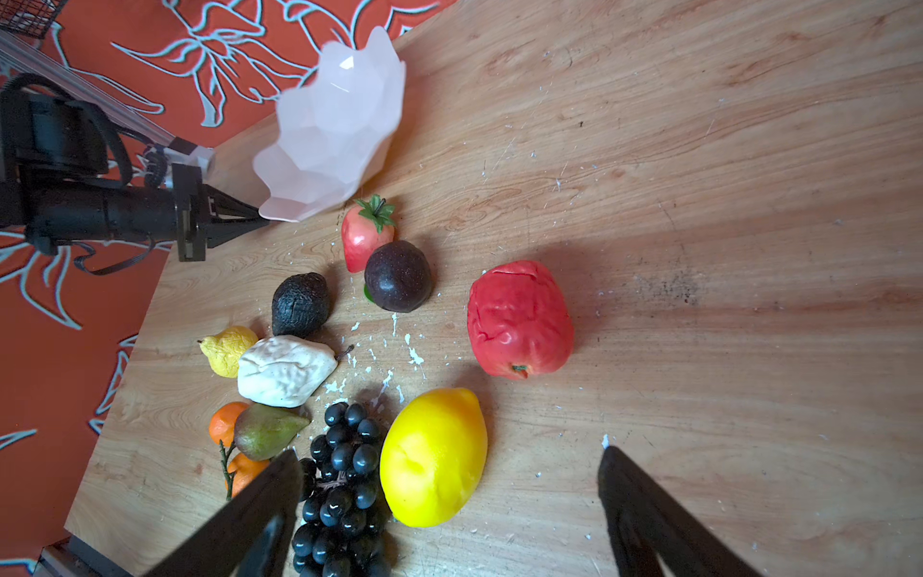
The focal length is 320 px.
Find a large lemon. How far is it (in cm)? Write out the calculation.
Pixel: (434, 453)
Edges: (381, 457), (485, 457)
Apparent size = 485 - 381 = 104 px
Actual size: about 6.9 cm
Distance from the camera = focal length * actual size / apparent size = 320 * 6.9 / 104 = 21.2 cm
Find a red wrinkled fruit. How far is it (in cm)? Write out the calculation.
Pixel: (520, 327)
Edges: (469, 337), (566, 306)
Apparent size = sqrt((566 - 469)^2 + (337 - 306)^2) = 102 px
Actual size: about 6.5 cm
Distance from the camera = focal length * actual size / apparent size = 320 * 6.5 / 102 = 20.4 cm
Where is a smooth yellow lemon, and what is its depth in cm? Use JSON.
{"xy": [222, 347], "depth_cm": 38.2}
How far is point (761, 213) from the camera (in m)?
0.21
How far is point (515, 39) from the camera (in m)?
0.38
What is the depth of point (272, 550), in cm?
8.1
